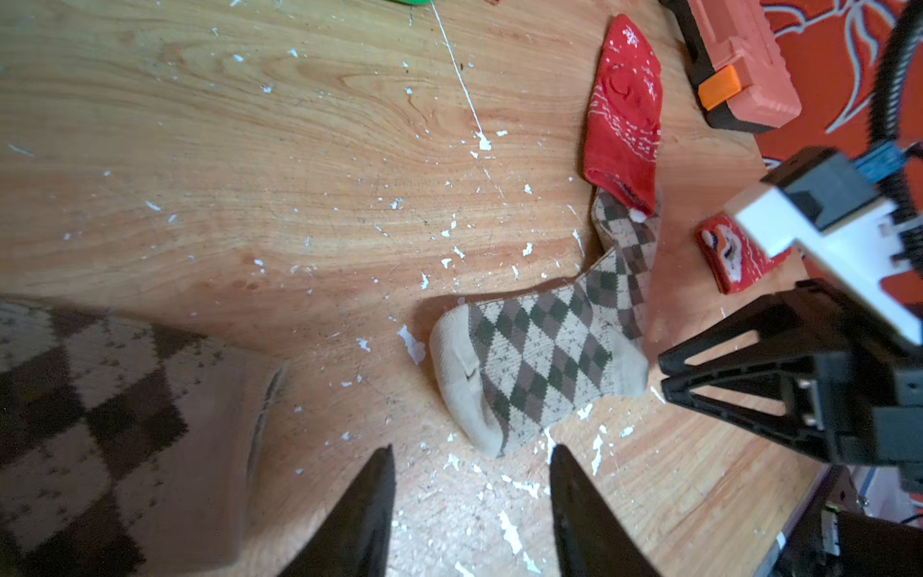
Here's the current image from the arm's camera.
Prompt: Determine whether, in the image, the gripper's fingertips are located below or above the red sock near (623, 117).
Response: below

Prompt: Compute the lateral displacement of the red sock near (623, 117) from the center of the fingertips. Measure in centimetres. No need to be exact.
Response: 14 cm right

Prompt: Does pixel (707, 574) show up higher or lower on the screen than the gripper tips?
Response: lower

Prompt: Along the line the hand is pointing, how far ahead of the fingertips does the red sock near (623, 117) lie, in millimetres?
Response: 267 mm

